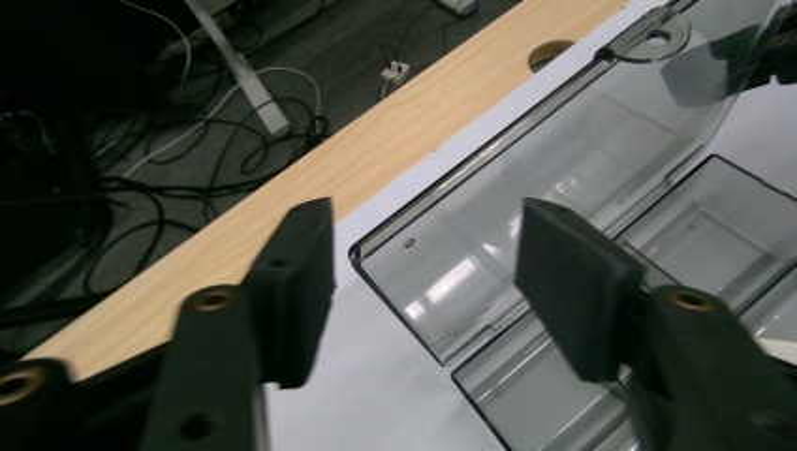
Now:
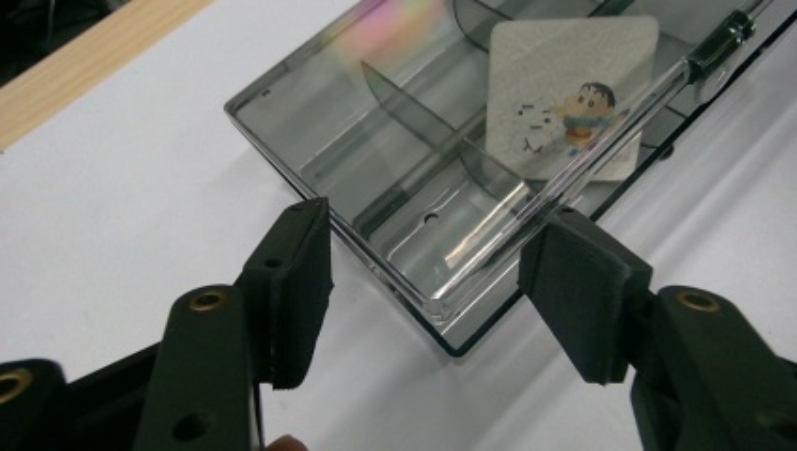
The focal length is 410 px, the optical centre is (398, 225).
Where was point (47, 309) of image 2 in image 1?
out of view
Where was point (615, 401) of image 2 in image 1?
out of view
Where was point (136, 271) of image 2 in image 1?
out of view
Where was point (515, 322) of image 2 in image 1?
out of view
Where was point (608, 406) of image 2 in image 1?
out of view
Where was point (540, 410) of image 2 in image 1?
out of view
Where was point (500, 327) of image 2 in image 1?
out of view
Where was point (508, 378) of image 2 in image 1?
out of view
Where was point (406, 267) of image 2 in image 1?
out of view
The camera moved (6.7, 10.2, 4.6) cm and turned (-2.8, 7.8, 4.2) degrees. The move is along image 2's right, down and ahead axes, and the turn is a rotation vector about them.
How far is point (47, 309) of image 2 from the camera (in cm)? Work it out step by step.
Same point in image 1: out of view, so can't triangulate
Depth ≈ 18.6 cm
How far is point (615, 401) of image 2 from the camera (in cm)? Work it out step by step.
Same point in image 1: out of view, so can't triangulate
Depth ≈ 13.1 cm
